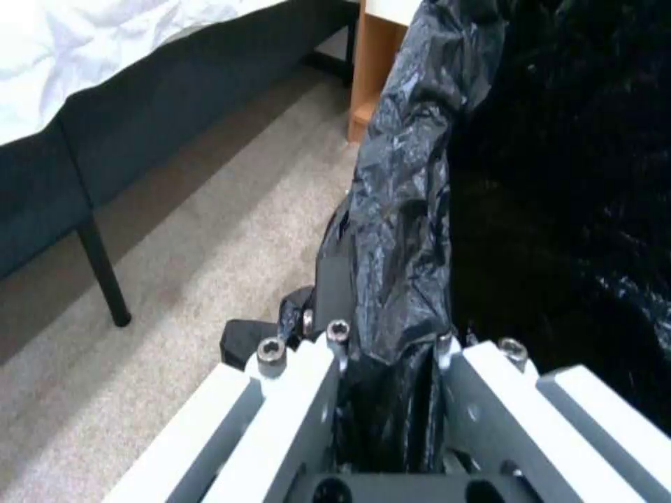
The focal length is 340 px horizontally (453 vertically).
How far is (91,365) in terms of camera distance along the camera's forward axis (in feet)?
1.80

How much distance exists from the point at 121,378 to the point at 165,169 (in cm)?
45.7

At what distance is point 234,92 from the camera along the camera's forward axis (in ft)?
2.19

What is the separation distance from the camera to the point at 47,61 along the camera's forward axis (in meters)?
0.32

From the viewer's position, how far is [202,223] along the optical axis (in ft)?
2.51

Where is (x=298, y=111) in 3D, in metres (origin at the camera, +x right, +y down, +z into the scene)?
(-0.118, -0.335, 1.104)

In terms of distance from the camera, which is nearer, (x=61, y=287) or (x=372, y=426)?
(x=372, y=426)

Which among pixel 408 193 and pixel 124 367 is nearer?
pixel 408 193

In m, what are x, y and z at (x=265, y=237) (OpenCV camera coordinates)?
(-0.155, -0.021, 0.758)

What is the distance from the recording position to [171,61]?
0.51 meters

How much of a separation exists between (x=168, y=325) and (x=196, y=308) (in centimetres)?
5.3

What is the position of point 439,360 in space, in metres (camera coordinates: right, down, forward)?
(0.029, 0.023, 0.094)

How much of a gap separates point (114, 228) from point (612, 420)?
0.85m

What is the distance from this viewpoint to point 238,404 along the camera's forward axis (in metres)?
0.07

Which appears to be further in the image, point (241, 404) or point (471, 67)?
point (471, 67)

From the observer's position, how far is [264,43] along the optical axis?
0.71 meters

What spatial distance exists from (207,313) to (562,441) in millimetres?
635

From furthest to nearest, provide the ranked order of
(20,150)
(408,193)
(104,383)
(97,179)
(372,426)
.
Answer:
(104,383) > (97,179) > (20,150) > (408,193) > (372,426)

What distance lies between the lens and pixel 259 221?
786mm

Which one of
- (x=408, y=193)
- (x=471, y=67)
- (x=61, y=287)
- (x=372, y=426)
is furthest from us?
(x=61, y=287)

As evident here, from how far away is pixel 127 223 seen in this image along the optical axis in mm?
744

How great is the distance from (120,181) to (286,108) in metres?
0.69

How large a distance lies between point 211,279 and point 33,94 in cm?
39.1
